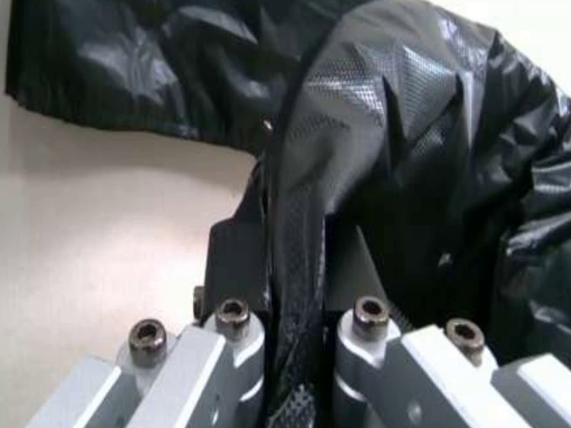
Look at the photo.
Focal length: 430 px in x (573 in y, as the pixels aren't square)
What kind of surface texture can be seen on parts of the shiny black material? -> It has a fine, embossed pattern of small repeating bumps along with many wrinkles.
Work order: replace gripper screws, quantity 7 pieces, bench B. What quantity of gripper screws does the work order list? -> 7 pieces
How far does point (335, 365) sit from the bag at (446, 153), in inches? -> Around 3.3 inches, point to point.
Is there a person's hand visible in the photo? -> No, there isn't
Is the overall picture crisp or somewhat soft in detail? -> Somewhat soft
